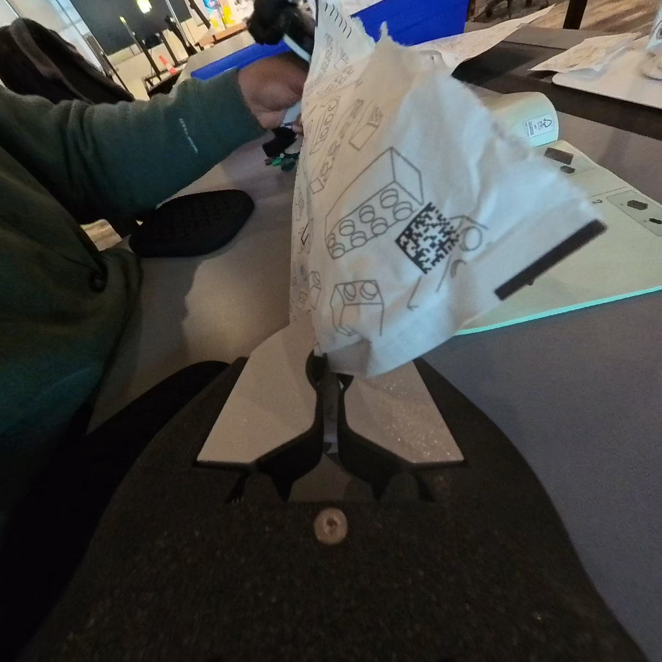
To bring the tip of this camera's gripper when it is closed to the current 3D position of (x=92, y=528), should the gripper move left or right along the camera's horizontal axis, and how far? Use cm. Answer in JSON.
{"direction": "left", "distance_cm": 13.9}

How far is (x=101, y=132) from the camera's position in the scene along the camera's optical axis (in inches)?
13.66

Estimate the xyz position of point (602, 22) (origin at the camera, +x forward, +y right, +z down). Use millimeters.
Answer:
(2202, 2156, -2443)

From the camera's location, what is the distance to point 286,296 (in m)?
0.265

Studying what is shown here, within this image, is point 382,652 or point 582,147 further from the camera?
point 582,147

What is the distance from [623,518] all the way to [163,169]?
1.751 feet

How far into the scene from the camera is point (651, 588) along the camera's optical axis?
0.356ft

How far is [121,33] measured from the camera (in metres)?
4.436

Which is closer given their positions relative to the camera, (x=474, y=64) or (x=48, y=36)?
(x=474, y=64)

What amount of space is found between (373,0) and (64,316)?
2.895ft

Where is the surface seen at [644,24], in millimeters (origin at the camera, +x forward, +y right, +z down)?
(1967, 2223, -2167)

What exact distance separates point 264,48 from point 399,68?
83.0 cm

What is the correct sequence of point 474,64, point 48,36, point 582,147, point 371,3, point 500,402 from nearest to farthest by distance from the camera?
point 500,402, point 582,147, point 474,64, point 371,3, point 48,36

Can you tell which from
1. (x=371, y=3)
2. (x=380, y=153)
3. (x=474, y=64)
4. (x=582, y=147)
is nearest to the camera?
(x=380, y=153)

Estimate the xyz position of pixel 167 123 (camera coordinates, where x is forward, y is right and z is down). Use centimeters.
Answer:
(34.9, -20.5, -26.1)

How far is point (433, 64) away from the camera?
60 mm

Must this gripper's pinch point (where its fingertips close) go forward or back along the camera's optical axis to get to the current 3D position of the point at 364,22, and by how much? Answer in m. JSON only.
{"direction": "forward", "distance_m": 0.371}

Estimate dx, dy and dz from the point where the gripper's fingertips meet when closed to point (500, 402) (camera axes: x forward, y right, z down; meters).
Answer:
(0.017, 0.098, 0.050)

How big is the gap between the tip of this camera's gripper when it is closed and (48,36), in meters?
1.712

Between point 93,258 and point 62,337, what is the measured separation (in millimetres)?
139

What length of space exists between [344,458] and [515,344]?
15.7cm

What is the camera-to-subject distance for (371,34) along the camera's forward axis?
52.9cm

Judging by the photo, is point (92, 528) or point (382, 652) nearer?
point (382, 652)

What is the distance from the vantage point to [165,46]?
4.594 metres

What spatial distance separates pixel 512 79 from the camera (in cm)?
40.7

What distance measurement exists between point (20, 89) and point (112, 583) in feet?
4.978

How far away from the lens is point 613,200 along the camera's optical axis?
22.2cm
